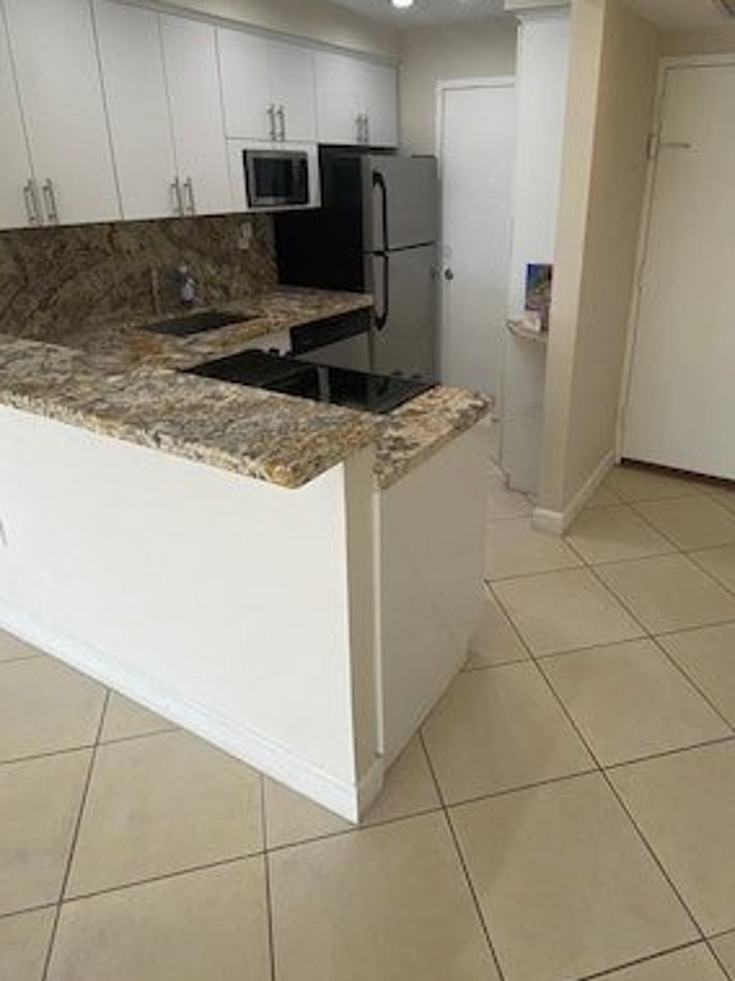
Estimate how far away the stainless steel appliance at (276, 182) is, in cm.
332.4
